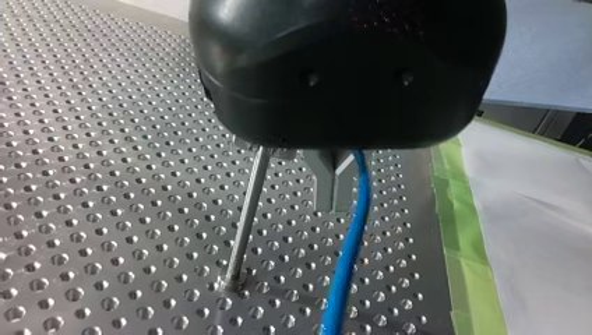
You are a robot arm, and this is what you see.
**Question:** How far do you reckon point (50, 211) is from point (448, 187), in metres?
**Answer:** Around 0.359 m, point to point.

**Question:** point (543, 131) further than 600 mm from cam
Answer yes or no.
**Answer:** yes

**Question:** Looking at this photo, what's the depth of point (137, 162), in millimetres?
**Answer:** Approximately 342 mm.

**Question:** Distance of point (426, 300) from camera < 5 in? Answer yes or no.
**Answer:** no

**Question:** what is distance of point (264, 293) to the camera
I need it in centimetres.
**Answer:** Looks like 27.1 cm.

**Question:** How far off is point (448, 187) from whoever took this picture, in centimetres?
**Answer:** Looks like 44.4 cm.

